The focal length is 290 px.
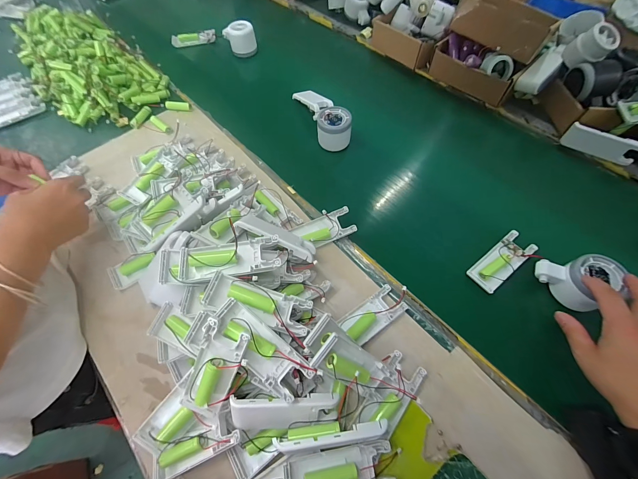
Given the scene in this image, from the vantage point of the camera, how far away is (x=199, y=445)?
0.27 meters

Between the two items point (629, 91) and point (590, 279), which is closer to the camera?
point (590, 279)

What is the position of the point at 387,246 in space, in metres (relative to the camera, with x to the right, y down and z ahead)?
(0.263, 0.027, 1.091)

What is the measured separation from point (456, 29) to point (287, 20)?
0.55m

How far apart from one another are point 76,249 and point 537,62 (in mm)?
845

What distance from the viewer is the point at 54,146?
20.75 inches

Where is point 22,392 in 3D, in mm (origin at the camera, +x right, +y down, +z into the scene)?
(-307, 158, 293)

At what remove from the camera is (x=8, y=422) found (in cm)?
28.0

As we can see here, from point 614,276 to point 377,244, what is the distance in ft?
2.69

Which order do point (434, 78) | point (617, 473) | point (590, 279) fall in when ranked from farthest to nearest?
point (434, 78) → point (590, 279) → point (617, 473)

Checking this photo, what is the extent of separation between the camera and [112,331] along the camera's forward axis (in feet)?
1.19

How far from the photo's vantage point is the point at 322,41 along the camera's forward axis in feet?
2.76

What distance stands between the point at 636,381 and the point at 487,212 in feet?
1.60

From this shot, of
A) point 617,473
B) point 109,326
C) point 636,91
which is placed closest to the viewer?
point 617,473

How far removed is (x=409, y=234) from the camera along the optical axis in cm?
100.9

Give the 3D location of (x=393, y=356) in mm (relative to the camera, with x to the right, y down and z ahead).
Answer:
(84, 132, 321)

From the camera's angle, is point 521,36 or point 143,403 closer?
point 143,403

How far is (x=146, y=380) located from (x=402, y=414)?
0.29 meters

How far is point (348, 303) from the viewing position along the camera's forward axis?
369mm

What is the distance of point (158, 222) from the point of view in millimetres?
373

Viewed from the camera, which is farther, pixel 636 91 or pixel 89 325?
pixel 636 91

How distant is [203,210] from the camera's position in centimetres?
36.5

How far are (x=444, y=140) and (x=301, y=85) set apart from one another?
0.52m
